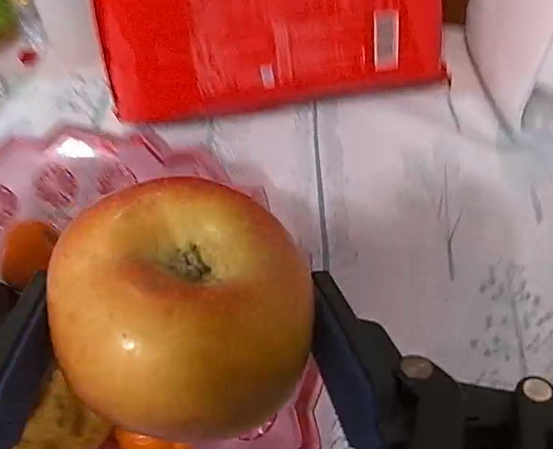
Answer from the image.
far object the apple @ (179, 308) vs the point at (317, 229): the point at (317, 229)
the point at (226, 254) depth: 0.09m
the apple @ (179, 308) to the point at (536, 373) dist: 0.28m
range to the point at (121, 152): 0.25m
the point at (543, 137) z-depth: 0.35m
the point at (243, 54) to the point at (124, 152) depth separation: 0.05m
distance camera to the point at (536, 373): 0.25m
